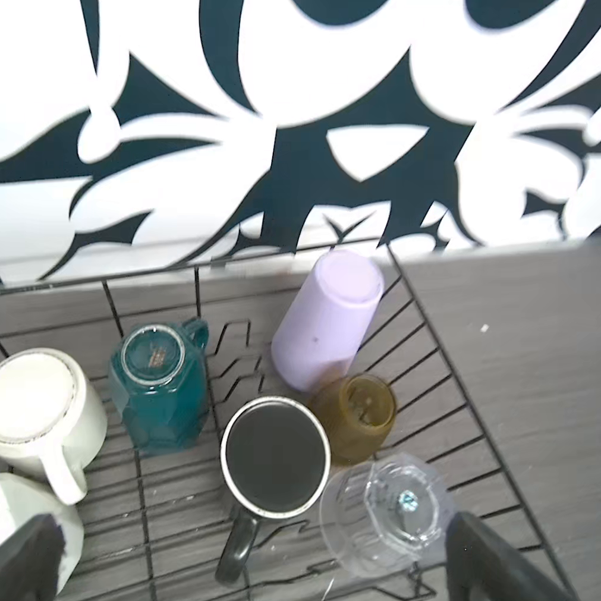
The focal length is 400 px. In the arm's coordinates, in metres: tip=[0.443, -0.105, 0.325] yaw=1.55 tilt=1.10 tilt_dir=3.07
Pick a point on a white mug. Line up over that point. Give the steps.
White mug: pixel (38, 407)
Where the gripper would land: (210, 598)
Offset right in the image ≈ -0.135 m
Offset up in the image ≈ 0.105 m
Image right, in the arm's axes = (cos(yaw), sin(yaw)) = (cos(1.55), sin(1.55)) = (0.021, 1.000)
Image up, in the arm's axes = (-sin(yaw), cos(yaw)) = (-1.000, 0.021)
Move = offset right × image right + offset up × image up = -0.135 × (0.021, 1.000) + 0.105 × (-1.000, 0.021) = (-0.108, -0.133) m
Goal = tip + move = (0.443, -0.105) + (-0.108, -0.133) = (0.335, -0.238) m
Length of the move = √((-0.108)² + (-0.133)²) = 0.171 m
Already lined up (within 0.02 m)? 0.171 ≥ 0.02, so no
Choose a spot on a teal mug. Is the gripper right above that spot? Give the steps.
Teal mug: pixel (157, 370)
Where the gripper would land: (210, 598)
Offset right in the image ≈ -0.048 m
Offset up in the image ≈ 0.123 m
Image right, in the arm's axes = (cos(yaw), sin(yaw)) = (cos(1.55), sin(1.55)) = (0.021, 1.000)
Image up, in the arm's axes = (-sin(yaw), cos(yaw)) = (-1.000, 0.021)
Move = offset right × image right + offset up × image up = -0.048 × (0.021, 1.000) + 0.123 × (-1.000, 0.021) = (-0.124, -0.045) m
Goal = tip + move = (0.443, -0.105) + (-0.124, -0.045) = (0.319, -0.150) m
Length of the move = √((-0.124)² + (-0.045)²) = 0.132 m
Lined up (within 0.02 m)? 0.132 ≥ 0.02, so no
